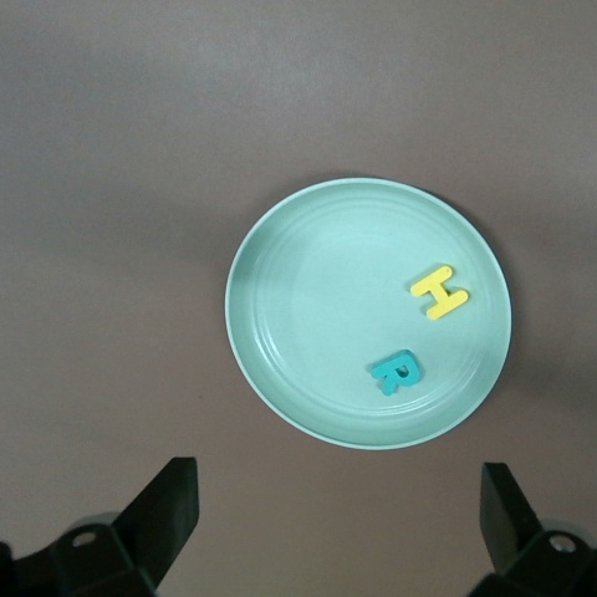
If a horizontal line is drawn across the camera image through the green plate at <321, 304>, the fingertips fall below it.
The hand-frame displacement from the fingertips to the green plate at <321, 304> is 26 mm to the left, 45 mm up and 198 mm forward.
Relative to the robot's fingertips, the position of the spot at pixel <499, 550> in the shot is lower.
